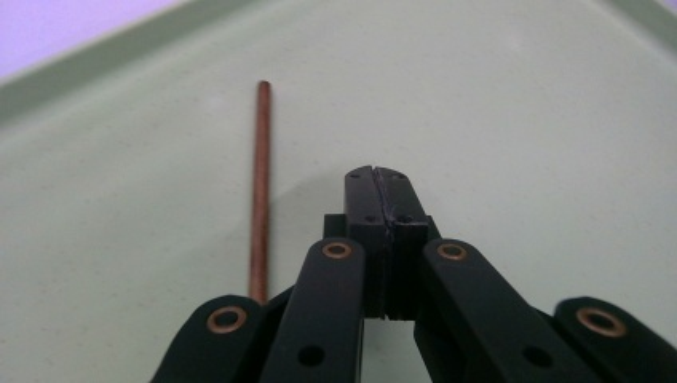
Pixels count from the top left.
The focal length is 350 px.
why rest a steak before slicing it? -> So it keeps more of its juices
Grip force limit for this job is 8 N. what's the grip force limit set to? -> 8 N
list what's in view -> A thin reddish-brown stick, a pale tray-like surface with a raised rim, and a black two-finger gripper.
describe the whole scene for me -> A black gripper with its jaws closed reaches in from the bottom of the frame over a pale grey-green surface with a raised rim. A slim reddish-brown stick lies on the surface to the left of the jaws. A bit of purple background shows past the rim at the top corners.
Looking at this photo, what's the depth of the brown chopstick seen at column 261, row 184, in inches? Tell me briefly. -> The brown chopstick seen at column 261, row 184 appears at a camera distance of 4.4 inches.
